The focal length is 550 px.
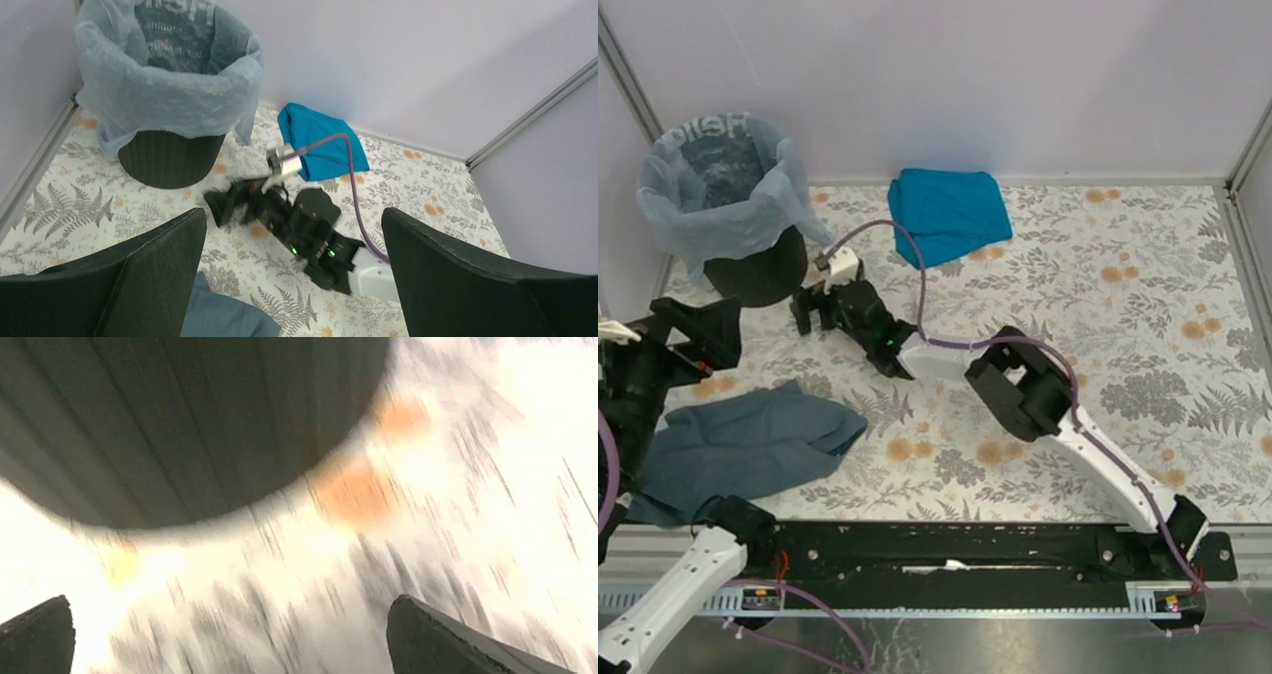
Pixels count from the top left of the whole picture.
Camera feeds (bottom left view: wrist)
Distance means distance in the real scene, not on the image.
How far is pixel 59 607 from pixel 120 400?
5.5 cm

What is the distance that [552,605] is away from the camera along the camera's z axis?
0.554 ft

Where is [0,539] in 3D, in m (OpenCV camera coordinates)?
(-0.120, 0.013, 0.206)

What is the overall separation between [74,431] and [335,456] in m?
0.099

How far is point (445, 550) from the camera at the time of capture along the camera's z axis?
0.600ft

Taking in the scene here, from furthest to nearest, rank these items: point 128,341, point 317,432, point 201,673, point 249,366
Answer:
point 317,432 → point 201,673 → point 249,366 → point 128,341

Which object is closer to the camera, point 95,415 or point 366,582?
point 95,415

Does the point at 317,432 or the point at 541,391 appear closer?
the point at 317,432

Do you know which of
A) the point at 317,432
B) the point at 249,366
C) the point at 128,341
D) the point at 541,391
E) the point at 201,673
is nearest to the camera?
the point at 128,341

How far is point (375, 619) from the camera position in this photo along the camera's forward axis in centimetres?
17.2

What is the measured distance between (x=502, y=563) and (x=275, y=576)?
0.234 feet

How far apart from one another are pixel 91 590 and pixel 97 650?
0.024m

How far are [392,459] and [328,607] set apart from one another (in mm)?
62

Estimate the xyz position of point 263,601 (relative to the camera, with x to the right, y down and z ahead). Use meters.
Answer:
(-0.012, 0.032, 0.179)

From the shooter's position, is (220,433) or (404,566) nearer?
(220,433)

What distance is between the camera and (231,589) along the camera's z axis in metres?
0.183

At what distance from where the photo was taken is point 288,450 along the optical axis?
0.185m

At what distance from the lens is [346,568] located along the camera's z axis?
7.21 inches

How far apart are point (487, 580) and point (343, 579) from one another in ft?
0.143

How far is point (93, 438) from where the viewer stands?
0.149 metres

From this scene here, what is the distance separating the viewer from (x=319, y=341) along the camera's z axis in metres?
0.158

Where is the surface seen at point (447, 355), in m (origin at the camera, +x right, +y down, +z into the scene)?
(0.059, -0.060, 0.233)

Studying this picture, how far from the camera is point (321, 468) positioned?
0.680ft
